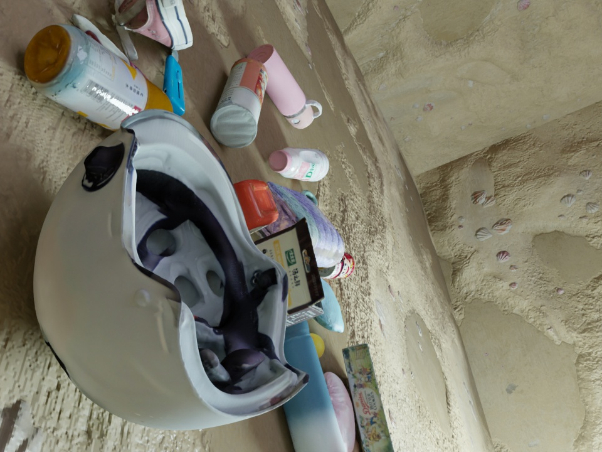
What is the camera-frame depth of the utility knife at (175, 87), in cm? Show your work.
Edges: (173, 49), (178, 115)
True size parallel to the image plane ≈ 8.9 cm
Size in pixels = sqrt((178 - 173)^2 + (115 - 49)^2) = 66 px
Focal length ≈ 580 px
Depth = focal length * true size / size in pixels = 580 * 8.9 / 66 = 78.2 cm
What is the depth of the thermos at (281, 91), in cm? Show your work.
Edges: (251, 50), (311, 123)
True size parallel to the image plane ≈ 19.9 cm
Size in pixels = sqrt((311 - 251)^2 + (123 - 50)^2) = 94 px
Depth = focal length * true size / size in pixels = 580 * 19.9 / 94 = 122.8 cm
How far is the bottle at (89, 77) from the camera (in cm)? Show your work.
Edges: (42, 29), (171, 111)
True size parallel to the image plane ≈ 15.5 cm
Size in pixels = sqrt((171 - 42)^2 + (111 - 29)^2) = 153 px
Depth = focal length * true size / size in pixels = 580 * 15.5 / 153 = 58.8 cm
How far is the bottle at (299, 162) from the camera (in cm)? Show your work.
Edges: (268, 162), (329, 166)
True size parallel to the image plane ≈ 12.0 cm
Size in pixels = sqrt((329 - 268)^2 + (166 - 162)^2) = 61 px
Depth = focal length * true size / size in pixels = 580 * 12.0 / 61 = 114.1 cm
